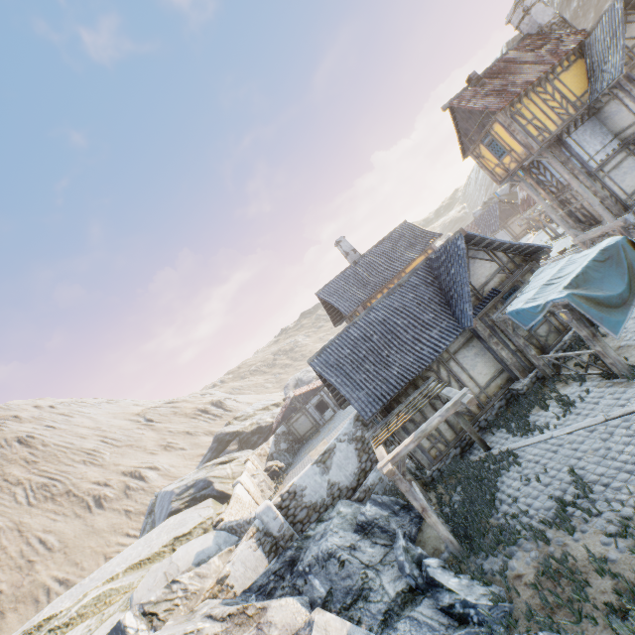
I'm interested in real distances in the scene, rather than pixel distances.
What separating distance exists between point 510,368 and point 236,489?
1855cm

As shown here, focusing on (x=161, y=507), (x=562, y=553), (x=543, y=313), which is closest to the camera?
(x=562, y=553)

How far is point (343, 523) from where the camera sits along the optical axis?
10969 mm

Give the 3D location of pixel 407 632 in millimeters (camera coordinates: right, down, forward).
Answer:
(1948, 6833, 6887)

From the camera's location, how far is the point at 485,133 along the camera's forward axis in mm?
19516

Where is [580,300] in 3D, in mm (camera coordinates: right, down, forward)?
(7590, -500, 9148)

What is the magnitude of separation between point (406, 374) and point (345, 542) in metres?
5.85

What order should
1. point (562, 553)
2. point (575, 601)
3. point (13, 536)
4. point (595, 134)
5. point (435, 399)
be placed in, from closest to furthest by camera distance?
point (575, 601) < point (562, 553) < point (435, 399) < point (595, 134) < point (13, 536)

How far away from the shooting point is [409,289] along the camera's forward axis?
14914 mm

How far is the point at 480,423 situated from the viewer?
12.2 metres

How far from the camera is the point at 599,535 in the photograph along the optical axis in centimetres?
638

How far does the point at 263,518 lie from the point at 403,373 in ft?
25.6

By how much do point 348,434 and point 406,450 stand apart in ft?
21.6

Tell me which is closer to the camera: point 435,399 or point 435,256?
point 435,399

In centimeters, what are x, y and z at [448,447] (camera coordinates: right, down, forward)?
(496, 492, 1198)

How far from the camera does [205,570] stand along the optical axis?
10992 mm

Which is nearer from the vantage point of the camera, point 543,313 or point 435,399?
point 543,313

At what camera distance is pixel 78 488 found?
51.7 metres

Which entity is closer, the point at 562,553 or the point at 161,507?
the point at 562,553

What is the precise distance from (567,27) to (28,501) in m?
82.5

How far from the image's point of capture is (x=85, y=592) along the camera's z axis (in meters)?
15.8

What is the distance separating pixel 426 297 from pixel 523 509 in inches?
334

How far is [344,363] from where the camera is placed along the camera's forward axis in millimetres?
13383
